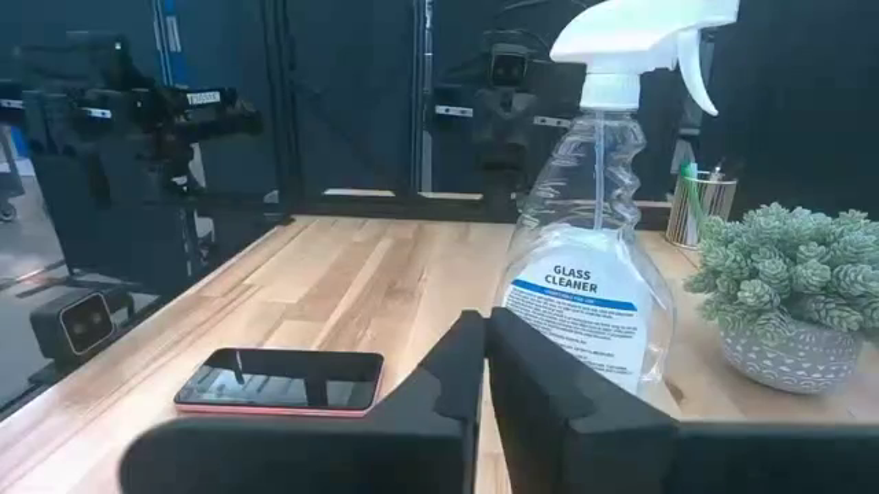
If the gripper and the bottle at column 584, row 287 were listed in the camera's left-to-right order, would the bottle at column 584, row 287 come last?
yes
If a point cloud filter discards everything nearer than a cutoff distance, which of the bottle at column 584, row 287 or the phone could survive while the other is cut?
the phone
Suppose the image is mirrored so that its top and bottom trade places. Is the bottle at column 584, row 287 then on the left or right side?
right
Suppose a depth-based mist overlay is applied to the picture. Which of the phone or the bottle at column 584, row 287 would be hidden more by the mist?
the phone
